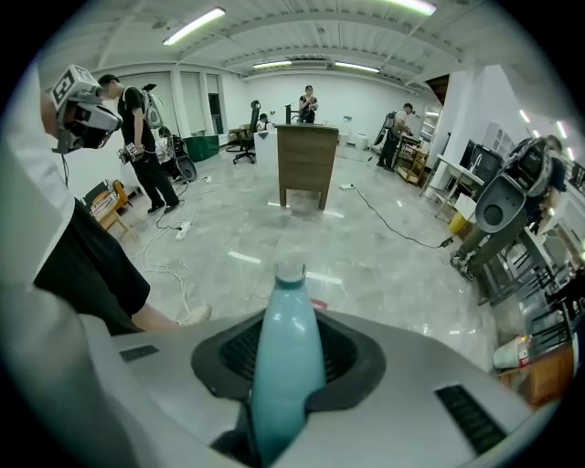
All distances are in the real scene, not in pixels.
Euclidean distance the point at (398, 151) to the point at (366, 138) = 2053 mm
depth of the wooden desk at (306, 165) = 1075 mm
